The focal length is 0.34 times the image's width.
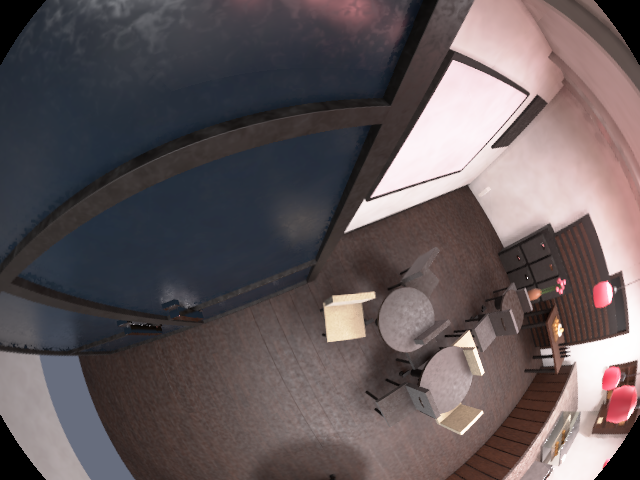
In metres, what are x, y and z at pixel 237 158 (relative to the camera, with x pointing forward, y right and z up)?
(0.517, -0.215, 0.212)

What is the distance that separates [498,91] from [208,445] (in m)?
5.063

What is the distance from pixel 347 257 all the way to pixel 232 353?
2.006 m

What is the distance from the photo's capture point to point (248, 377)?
224.4cm

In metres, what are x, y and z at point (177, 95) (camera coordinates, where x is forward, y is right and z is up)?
(0.282, -0.262, 0.266)

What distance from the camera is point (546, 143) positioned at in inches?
80.08

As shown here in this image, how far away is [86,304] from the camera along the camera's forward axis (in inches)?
24.33

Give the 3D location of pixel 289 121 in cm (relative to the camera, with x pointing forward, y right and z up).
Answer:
(43.7, -6.8, 26.4)

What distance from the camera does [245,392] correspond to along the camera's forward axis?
7.081 feet

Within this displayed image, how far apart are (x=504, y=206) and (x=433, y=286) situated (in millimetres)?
2843

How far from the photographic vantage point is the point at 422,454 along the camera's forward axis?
1970mm

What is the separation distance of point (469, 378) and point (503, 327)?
3.183 feet

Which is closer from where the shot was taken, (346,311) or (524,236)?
(346,311)

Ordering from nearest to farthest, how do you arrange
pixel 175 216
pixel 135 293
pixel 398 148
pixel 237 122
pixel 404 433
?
pixel 237 122
pixel 175 216
pixel 135 293
pixel 398 148
pixel 404 433

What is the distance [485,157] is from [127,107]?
4.241m

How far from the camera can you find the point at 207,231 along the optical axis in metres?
0.753

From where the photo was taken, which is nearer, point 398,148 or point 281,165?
point 281,165

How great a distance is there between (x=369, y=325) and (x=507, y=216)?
3688mm

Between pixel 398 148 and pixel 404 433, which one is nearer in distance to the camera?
pixel 398 148

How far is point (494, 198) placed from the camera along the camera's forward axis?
3564 millimetres

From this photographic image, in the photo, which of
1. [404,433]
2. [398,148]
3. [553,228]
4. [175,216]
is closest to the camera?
[175,216]

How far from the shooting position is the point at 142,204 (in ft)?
1.506

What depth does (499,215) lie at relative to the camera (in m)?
3.569
